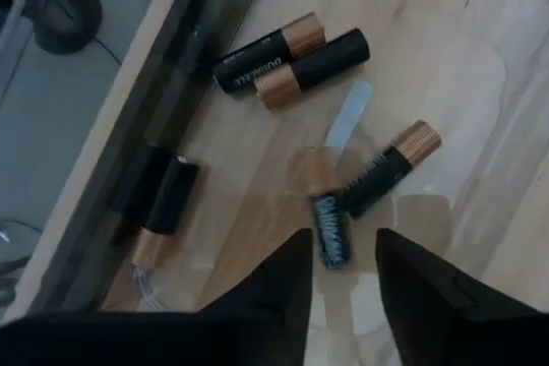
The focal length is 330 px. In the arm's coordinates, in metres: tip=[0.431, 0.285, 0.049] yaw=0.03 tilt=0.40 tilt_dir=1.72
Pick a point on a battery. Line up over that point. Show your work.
Battery: pixel (299, 37)
Spot straight below the gripper: (340, 237)
Gap right in the image ≈ -0.015 m
Gap up in the image ≈ 0.079 m
Image right, in the arm's axes = (cos(yaw), sin(yaw)) = (cos(0.03), sin(0.03)) = (1.000, 0.030)
Image up, in the arm's axes = (-sin(yaw), cos(yaw)) = (-0.030, 1.000)
Move = gap right × image right + gap up × image up = -0.015 × (1.000, 0.030) + 0.079 × (-0.030, 1.000) = (-0.017, 0.079) m
Target = tip + move = (0.431, 0.285) + (-0.017, 0.079) = (0.414, 0.364) m
Distance to move = √((-0.017)² + 0.079²) = 0.081 m
Lined up before moving (within 0.02 m)? 0.081 ≥ 0.02, so no
